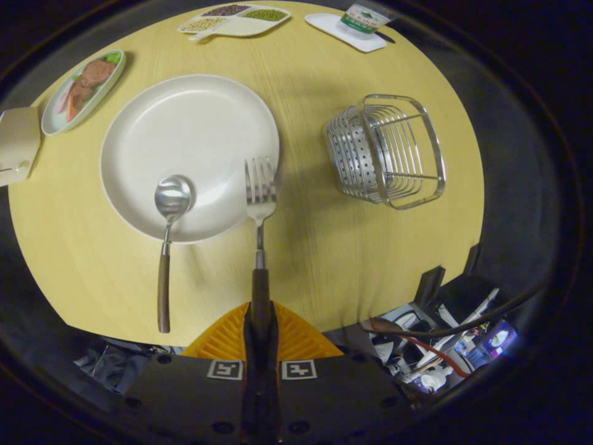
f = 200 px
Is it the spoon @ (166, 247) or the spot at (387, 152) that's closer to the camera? The spoon @ (166, 247), by the look of it.
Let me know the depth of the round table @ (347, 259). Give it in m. Roughly 0.260 m.
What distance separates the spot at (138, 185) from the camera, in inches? 7.3 in.
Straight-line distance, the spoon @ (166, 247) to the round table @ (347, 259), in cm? About 22.0 cm apart.
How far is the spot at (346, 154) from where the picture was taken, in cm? That's 17.8 cm.
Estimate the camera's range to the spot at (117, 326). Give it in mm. It's 228 mm away.
